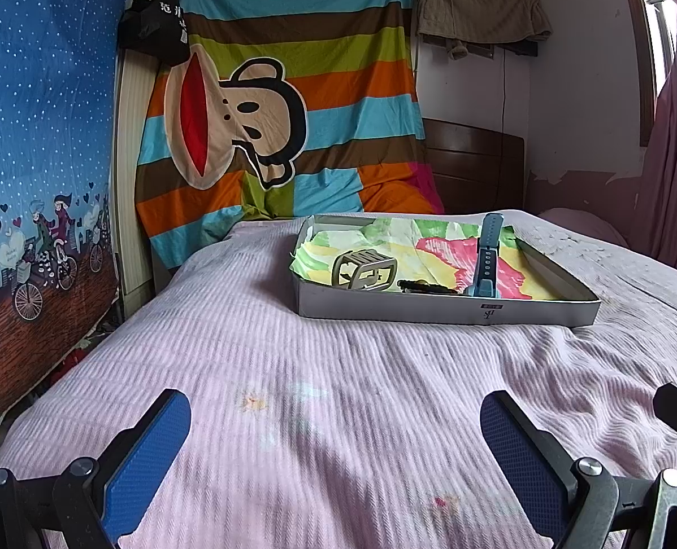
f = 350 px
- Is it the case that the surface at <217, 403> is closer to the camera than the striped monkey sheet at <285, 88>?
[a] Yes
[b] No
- a
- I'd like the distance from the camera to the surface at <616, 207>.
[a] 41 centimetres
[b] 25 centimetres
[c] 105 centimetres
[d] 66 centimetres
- c
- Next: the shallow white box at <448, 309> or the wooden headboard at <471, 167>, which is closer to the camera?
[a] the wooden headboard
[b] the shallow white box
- b
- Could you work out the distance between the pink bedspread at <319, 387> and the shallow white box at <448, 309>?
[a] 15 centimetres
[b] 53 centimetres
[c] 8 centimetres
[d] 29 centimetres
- a
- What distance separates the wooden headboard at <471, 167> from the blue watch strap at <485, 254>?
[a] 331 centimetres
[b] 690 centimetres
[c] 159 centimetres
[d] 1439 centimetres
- c
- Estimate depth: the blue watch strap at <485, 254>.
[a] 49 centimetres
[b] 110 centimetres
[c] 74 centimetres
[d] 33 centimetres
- d
